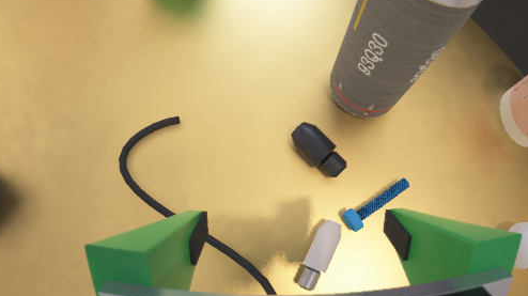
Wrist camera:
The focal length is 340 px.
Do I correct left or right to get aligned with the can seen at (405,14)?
right
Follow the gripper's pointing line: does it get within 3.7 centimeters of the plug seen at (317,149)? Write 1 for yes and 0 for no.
1
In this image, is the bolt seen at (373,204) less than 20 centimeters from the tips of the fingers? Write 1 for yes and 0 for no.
1
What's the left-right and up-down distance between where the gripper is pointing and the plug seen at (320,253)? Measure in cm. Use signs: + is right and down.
+1.9, +4.9
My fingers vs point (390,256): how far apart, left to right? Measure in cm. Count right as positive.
+6.8
